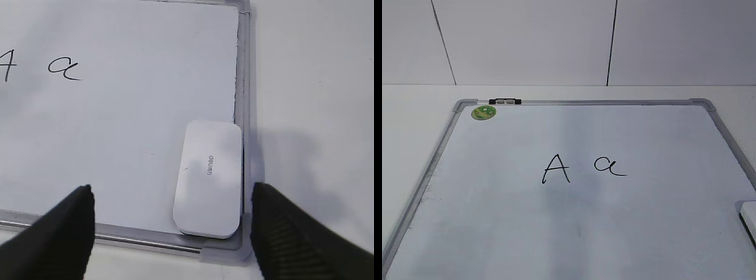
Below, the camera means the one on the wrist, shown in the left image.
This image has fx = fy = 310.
Operator: Where does the blackboard at <129, 126> sit laterally compared with the fingertips? Round it.
Robot: About 5 centimeters left.
Operator: Please estimate how far the blackboard at <129, 126> lies ahead of the gripper tips along its pointing axis. Round it.
Robot: 26 centimeters forward.
